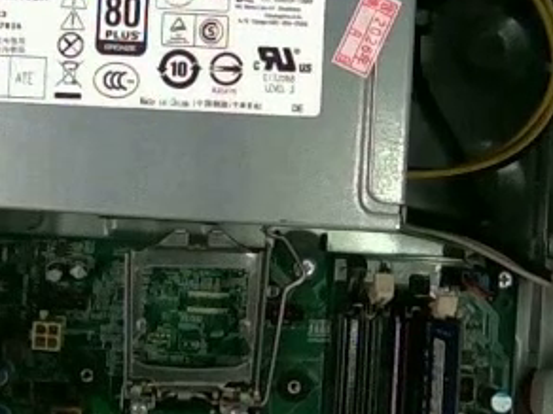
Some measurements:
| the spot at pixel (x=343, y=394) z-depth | 274 mm. |
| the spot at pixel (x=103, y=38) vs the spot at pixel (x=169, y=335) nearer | The spot at pixel (x=103, y=38). |
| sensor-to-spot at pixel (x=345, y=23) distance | 135 mm. |
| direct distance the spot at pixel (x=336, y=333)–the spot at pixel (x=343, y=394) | 21 mm. |
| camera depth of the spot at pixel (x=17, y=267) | 261 mm. |
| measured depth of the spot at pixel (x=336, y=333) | 279 mm. |
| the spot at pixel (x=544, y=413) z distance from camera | 303 mm. |
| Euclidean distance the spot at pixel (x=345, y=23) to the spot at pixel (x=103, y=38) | 43 mm. |
